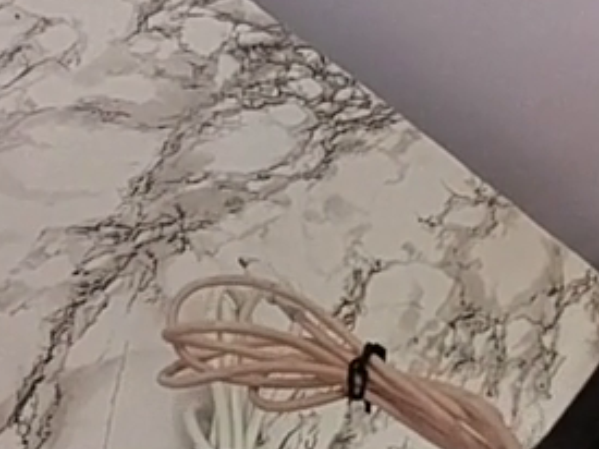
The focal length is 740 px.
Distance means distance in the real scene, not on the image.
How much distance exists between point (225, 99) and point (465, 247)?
216 millimetres

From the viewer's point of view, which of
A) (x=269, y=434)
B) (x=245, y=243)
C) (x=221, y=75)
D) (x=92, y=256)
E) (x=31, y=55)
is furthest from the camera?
(x=221, y=75)

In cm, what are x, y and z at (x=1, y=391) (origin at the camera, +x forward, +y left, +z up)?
(36.0, 15.9, -8.2)

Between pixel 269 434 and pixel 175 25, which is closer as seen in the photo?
pixel 269 434

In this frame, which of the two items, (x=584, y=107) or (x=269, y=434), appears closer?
(x=269, y=434)

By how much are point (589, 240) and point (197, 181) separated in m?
0.36

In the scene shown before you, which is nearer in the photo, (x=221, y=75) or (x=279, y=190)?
(x=279, y=190)

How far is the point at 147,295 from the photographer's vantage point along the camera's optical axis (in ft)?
1.40

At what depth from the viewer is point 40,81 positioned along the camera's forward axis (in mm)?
499

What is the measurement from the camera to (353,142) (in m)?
0.58

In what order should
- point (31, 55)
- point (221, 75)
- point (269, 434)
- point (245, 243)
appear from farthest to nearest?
point (221, 75) → point (31, 55) → point (245, 243) → point (269, 434)

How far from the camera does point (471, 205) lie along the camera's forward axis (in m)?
0.59

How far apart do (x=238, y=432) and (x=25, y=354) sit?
0.12 meters

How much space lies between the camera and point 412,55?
2.103ft

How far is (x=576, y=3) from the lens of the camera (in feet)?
1.77

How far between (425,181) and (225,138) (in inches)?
6.55

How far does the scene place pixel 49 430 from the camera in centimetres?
35.6

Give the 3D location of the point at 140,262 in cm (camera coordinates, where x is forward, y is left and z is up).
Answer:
(44.0, 9.7, -2.2)

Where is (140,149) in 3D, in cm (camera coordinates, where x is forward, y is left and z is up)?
(49.5, 10.9, 5.1)

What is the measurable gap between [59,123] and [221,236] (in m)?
0.14

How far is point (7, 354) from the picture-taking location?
374 mm

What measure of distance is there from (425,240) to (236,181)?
0.15 m

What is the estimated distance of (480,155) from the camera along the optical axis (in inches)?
25.82
